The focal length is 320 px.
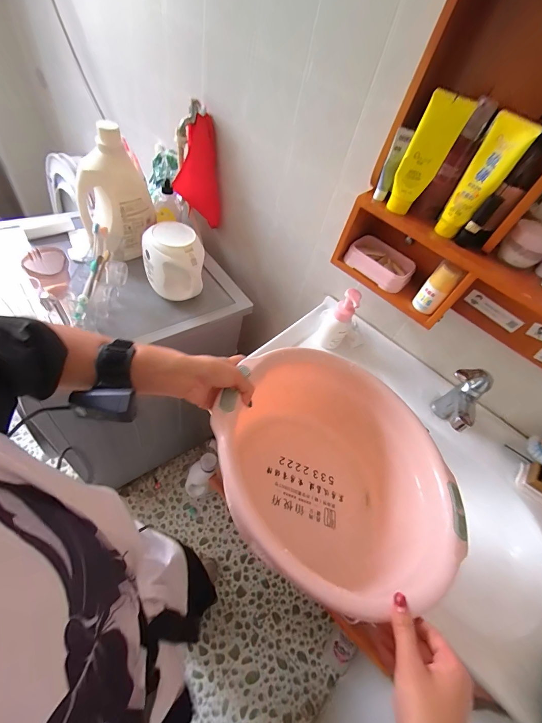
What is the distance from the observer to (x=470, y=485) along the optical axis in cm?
74.7

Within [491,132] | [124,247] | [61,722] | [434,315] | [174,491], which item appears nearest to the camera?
[61,722]

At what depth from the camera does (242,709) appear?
0.969m

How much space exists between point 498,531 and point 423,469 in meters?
0.346

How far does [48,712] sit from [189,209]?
1.036m

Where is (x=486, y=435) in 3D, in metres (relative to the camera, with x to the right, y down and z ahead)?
(0.494, 0.171, 0.742)

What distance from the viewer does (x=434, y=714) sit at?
248mm

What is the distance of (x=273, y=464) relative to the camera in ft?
1.736

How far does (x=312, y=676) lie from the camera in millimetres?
1044

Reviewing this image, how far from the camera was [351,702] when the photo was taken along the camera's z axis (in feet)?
3.281

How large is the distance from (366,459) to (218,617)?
977mm

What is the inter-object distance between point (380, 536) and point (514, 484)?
41.7 centimetres

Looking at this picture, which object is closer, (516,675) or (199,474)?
(516,675)

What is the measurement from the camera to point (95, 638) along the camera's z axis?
213 millimetres

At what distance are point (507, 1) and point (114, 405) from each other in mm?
759

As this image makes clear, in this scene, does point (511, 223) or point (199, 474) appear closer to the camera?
point (511, 223)

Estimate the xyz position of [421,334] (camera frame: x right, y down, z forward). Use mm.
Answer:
(368, -64, 797)

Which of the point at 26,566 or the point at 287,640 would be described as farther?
the point at 287,640

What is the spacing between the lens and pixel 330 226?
2.914 ft

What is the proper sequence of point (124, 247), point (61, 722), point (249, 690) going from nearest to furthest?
point (61, 722)
point (124, 247)
point (249, 690)

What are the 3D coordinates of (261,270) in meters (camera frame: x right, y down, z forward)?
(-0.036, -0.301, 1.065)

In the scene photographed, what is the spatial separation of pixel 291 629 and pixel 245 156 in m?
1.540

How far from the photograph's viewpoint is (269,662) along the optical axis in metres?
1.048
